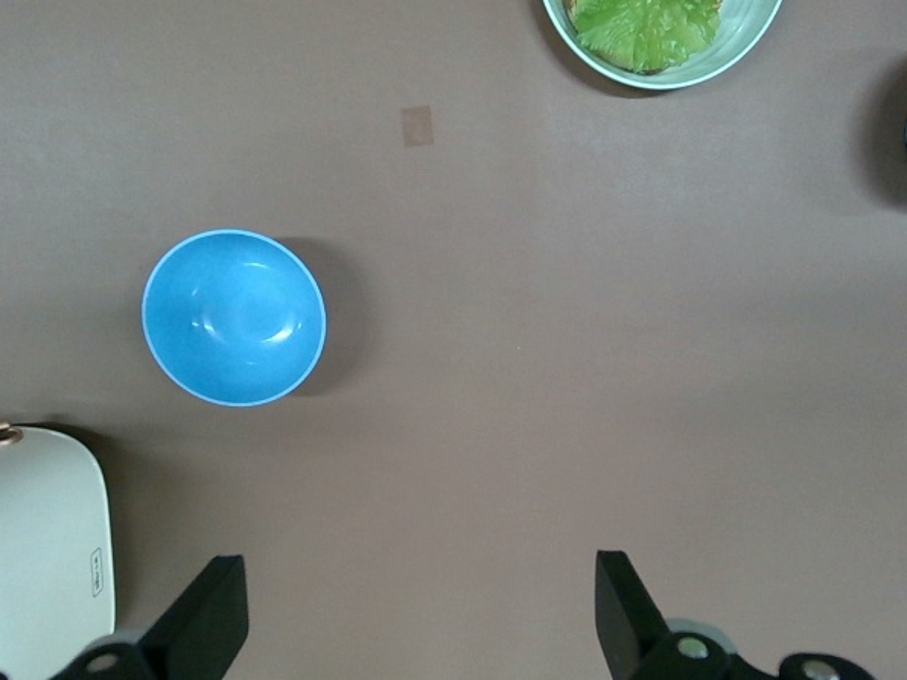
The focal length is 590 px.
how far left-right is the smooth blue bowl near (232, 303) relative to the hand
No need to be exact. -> Approximately 18cm left.
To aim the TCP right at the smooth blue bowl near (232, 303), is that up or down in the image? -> Direction: up.
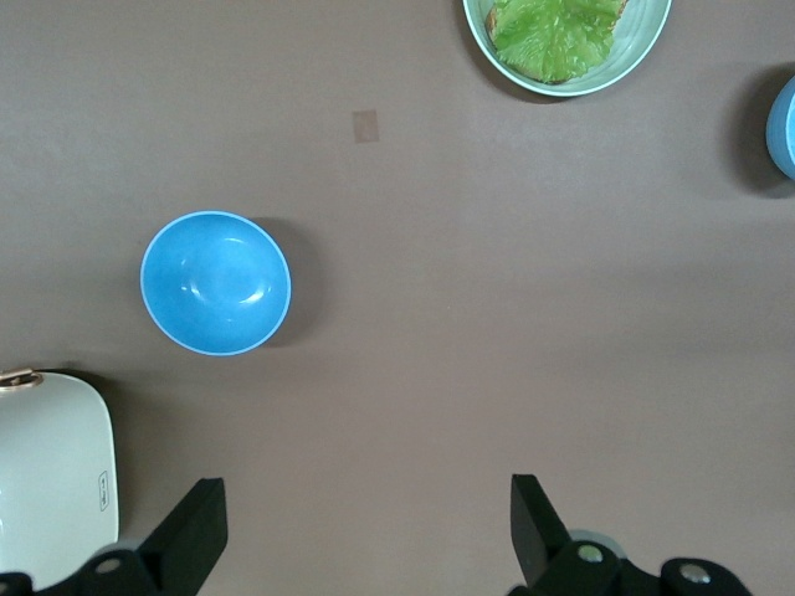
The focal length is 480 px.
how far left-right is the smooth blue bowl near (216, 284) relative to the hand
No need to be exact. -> Approximately 18cm left.
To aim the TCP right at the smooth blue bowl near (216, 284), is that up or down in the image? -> Direction: up.
